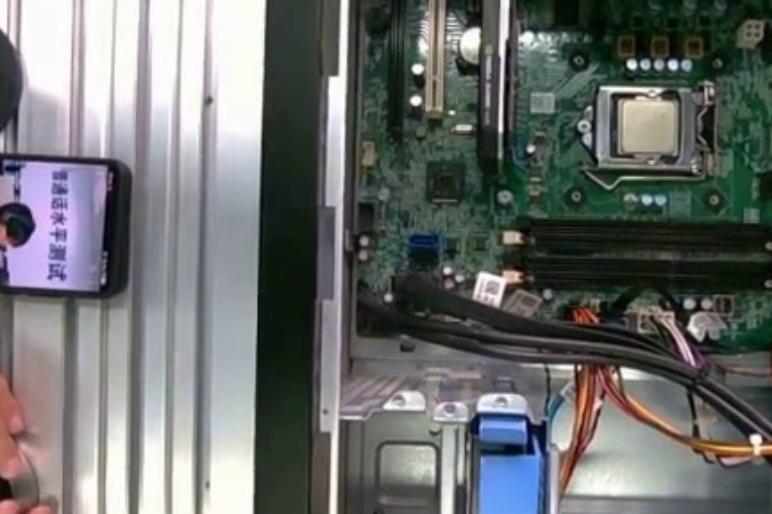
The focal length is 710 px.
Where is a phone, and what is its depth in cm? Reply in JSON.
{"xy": [15, 223], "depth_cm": 40.0}
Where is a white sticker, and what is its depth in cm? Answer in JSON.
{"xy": [490, 286], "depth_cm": 31.8}
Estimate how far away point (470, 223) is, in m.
0.39
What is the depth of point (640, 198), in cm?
38.2
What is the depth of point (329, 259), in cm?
23.7
